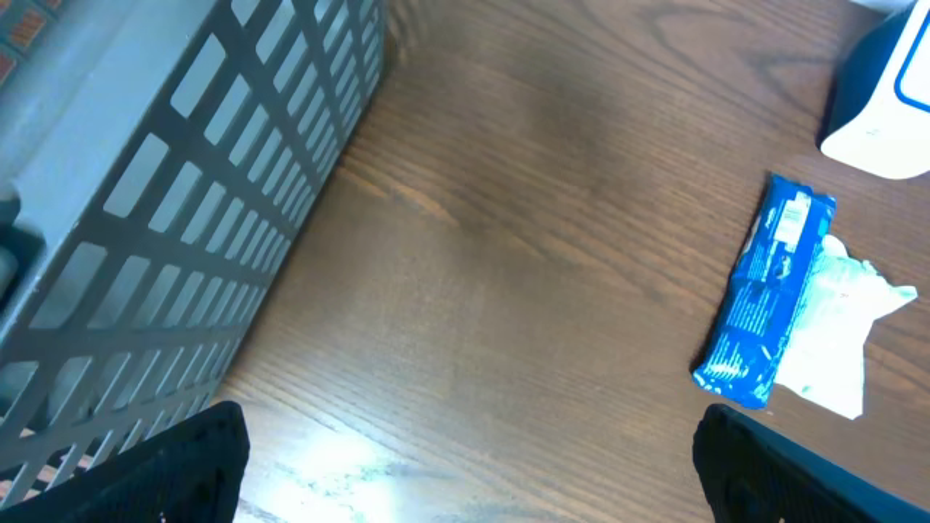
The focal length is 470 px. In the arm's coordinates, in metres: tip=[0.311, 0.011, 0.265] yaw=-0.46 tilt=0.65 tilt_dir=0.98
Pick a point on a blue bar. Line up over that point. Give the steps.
Blue bar: pixel (767, 308)
Spot straight below the gripper: (429, 373)
Offset right in the picture ≈ 0.261 m
Offset up in the picture ≈ 0.052 m
Picture right, in the arm's axes = (cos(yaw), sin(yaw)) = (cos(-0.46), sin(-0.46)) = (0.896, -0.444)
Picture up, in the arm's axes = (-sin(yaw), cos(yaw)) = (0.444, 0.896)
Move = offset right × picture right + offset up × picture up = 0.261 × (0.896, -0.444) + 0.052 × (0.444, 0.896) = (0.257, -0.069) m
Goal = tip + move = (0.311, 0.011) + (0.257, -0.069) = (0.568, -0.058) m
Length of the move = √(0.257² + (-0.069)²) = 0.266 m
Lined up before moving (within 0.02 m)? 0.266 ≥ 0.02, so no
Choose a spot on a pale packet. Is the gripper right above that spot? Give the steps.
Pale packet: pixel (834, 327)
Spot straight below the gripper: (429, 373)
Offset right in the picture ≈ 0.320 m
Offset up in the picture ≈ 0.039 m
Picture right, in the arm's axes = (cos(yaw), sin(yaw)) = (cos(-0.46), sin(-0.46)) = (0.896, -0.444)
Picture up, in the arm's axes = (-sin(yaw), cos(yaw)) = (0.444, 0.896)
Move = offset right × picture right + offset up × picture up = 0.320 × (0.896, -0.444) + 0.039 × (0.444, 0.896) = (0.304, -0.107) m
Goal = tip + move = (0.311, 0.011) + (0.304, -0.107) = (0.615, -0.096) m
Length of the move = √(0.304² + (-0.107)²) = 0.322 m
Lined up (within 0.02 m)? 0.322 ≥ 0.02, so no
